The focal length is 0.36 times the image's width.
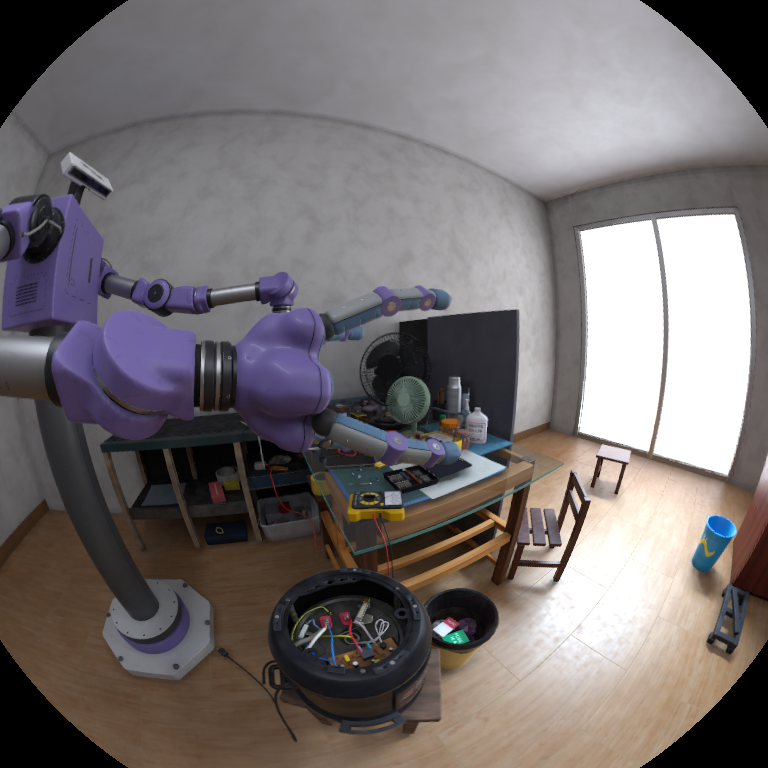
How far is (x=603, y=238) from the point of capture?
76.39 inches

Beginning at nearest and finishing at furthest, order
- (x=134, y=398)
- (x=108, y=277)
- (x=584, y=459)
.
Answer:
(x=134, y=398) < (x=108, y=277) < (x=584, y=459)

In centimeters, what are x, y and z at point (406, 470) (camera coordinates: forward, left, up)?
(75.5, -6.3, -24.3)

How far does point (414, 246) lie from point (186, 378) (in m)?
1.916

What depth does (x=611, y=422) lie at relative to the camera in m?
2.154

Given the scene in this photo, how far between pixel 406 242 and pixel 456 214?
0.590 metres

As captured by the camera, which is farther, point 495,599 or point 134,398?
point 495,599

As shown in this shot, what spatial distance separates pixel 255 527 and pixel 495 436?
1213 mm

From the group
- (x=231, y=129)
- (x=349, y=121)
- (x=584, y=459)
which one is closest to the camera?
(x=231, y=129)

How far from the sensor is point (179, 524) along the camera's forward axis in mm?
1202

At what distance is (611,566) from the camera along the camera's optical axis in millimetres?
803

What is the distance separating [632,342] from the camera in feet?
6.187

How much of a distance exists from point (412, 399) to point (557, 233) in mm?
2901

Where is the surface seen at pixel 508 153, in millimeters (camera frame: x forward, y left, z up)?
(1658, -1082, 2003)

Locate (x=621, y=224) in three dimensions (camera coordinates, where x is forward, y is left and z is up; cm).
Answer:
(170.4, -234.7, 157.6)

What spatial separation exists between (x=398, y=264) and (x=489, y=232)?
1026 millimetres

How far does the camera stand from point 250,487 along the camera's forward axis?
1144 millimetres

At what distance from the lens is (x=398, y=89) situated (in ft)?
3.482

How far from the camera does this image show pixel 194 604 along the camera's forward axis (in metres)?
0.671

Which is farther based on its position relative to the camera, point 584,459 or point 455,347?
point 584,459

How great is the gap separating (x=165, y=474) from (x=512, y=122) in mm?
3375

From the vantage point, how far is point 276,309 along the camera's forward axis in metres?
0.746

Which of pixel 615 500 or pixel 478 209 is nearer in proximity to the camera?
pixel 615 500
